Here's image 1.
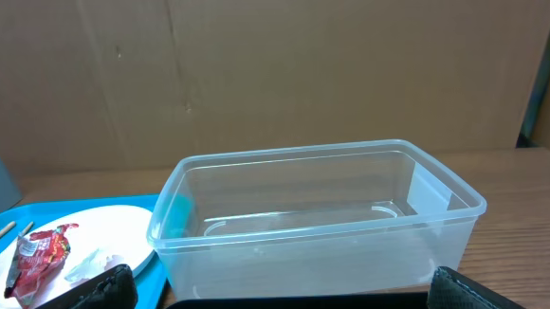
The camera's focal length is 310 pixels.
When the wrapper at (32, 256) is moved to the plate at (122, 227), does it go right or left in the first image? right
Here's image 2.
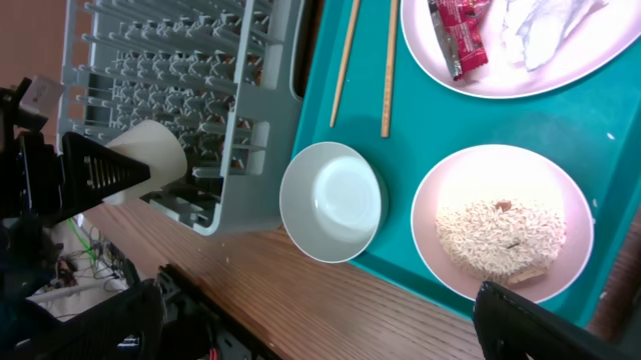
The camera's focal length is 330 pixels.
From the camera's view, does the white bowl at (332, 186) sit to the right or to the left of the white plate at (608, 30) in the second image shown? left
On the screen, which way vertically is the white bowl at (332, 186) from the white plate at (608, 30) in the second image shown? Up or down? down
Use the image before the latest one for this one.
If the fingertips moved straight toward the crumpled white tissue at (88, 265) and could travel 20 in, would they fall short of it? No
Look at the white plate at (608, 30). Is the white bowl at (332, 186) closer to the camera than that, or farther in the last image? farther
